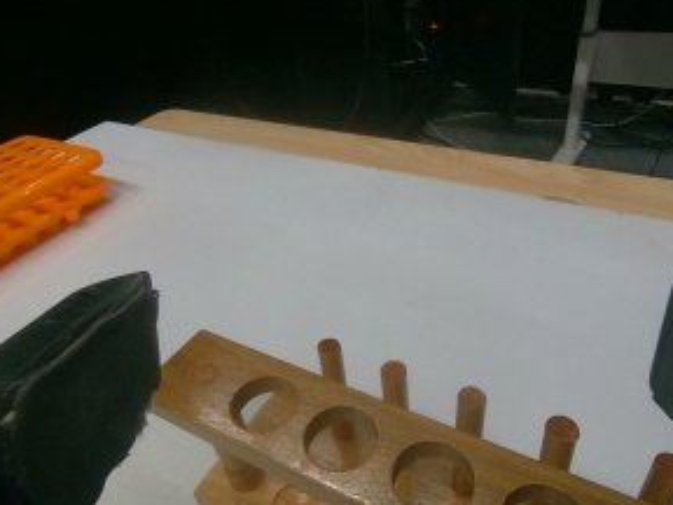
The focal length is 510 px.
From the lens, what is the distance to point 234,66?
5.485 feet

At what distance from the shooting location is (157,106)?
153.7cm

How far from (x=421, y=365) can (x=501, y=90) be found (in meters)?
1.588

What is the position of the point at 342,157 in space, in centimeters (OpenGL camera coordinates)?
(0.6, 9.8, -52.9)

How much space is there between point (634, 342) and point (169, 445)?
0.251 m

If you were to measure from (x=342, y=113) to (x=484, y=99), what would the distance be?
0.548 metres

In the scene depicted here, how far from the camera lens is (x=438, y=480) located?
0.172m

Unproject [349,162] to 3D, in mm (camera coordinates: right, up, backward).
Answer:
(13, 91, -517)

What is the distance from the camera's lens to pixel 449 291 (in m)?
0.320

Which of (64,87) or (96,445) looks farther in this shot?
(64,87)

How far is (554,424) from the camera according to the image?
0.514 ft

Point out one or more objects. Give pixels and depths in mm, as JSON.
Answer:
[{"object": "wooden rack", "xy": [407, 452], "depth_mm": 145}]

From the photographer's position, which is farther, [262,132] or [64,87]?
[64,87]

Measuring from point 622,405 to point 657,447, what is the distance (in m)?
0.024

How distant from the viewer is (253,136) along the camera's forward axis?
602mm

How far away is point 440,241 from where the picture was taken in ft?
1.189

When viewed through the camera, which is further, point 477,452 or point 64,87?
point 64,87

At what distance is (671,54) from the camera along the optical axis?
139.4 cm
